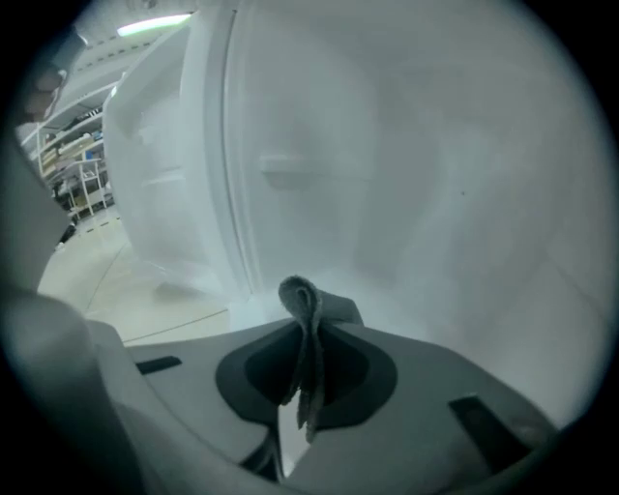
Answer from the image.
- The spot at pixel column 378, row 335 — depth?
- approximately 7 cm
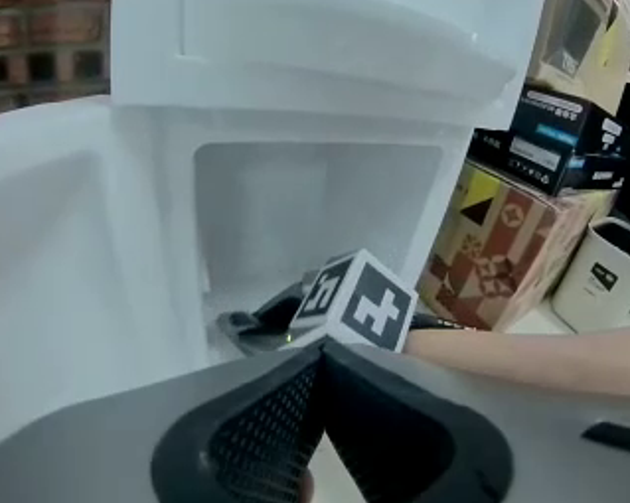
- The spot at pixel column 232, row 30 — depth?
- approximately 9 cm
